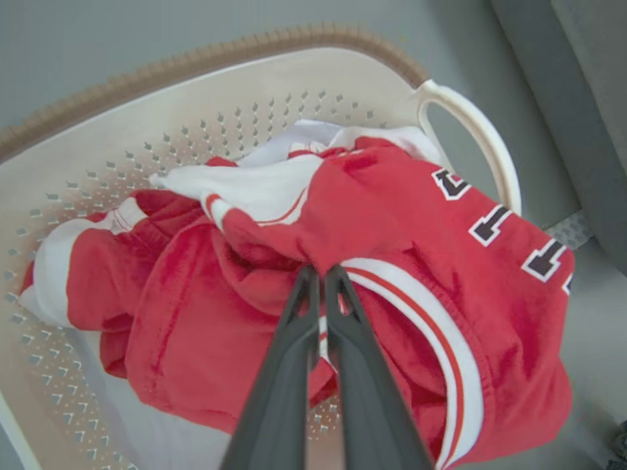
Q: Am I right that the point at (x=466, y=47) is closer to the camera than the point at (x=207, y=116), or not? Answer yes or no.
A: no
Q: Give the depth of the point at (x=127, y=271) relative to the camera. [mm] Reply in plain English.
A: The distance from the camera to the point at (x=127, y=271) is 187 mm.
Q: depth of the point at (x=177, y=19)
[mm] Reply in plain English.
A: The z-distance from the camera to the point at (x=177, y=19) is 336 mm.
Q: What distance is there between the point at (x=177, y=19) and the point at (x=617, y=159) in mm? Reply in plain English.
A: Straight-line distance, the point at (x=177, y=19) to the point at (x=617, y=159): 461 mm.
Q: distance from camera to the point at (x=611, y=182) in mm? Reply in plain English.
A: The camera's distance to the point at (x=611, y=182) comes out to 310 mm.
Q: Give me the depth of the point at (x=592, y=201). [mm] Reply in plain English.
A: From the lens, the point at (x=592, y=201) is about 341 mm away.
